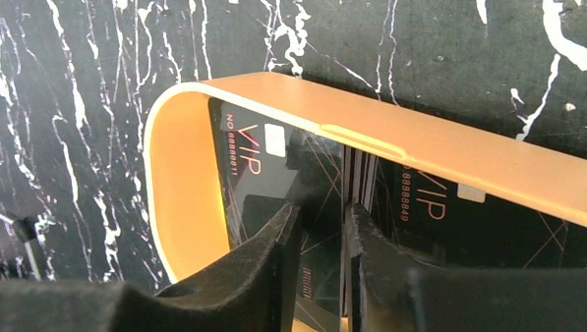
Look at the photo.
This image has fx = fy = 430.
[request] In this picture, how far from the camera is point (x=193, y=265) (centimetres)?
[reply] Looks like 19.3 cm.
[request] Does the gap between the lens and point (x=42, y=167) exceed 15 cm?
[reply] Yes
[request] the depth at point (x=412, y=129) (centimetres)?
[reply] I'd estimate 11.4 cm.
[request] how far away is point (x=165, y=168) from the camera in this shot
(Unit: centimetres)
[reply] Somewhere near 17.6 cm.
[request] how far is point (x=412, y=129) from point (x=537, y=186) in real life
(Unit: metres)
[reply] I'd say 0.037 m.
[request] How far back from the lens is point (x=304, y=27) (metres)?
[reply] Close to 0.159 m.
